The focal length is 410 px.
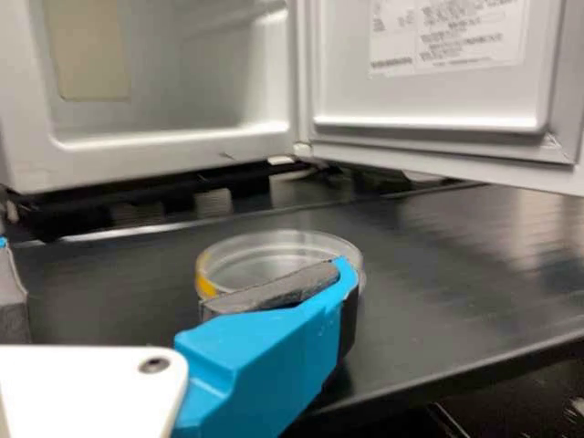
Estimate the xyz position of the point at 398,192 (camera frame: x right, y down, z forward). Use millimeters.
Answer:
(132, -28, 499)

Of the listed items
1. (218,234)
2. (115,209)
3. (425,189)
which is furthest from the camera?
(425,189)

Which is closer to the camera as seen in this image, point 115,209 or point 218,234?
point 218,234

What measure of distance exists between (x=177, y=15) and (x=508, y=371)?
721mm

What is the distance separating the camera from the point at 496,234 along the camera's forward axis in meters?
0.334

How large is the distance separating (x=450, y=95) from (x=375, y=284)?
0.197m

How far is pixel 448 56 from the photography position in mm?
349

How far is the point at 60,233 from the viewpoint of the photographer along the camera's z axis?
0.368m

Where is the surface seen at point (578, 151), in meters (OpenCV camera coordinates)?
(0.188, -0.042, 0.269)

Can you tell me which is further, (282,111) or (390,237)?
(282,111)

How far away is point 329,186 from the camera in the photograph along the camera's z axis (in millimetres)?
556

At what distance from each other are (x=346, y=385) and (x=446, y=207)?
1.003 ft

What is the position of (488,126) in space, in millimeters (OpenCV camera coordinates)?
(152, -68, 315)

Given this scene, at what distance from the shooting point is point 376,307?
22.5cm

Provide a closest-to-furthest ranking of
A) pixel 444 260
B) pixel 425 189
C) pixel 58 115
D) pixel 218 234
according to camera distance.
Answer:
1. pixel 444 260
2. pixel 218 234
3. pixel 425 189
4. pixel 58 115

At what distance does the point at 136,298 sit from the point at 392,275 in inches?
6.28

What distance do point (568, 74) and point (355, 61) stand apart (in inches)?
8.99

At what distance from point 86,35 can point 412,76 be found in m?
0.504

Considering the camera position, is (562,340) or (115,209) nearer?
(562,340)

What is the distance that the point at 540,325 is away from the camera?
0.201m

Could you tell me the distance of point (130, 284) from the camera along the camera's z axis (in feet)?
0.875

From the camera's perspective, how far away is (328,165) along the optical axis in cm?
62.4

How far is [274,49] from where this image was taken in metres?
0.545
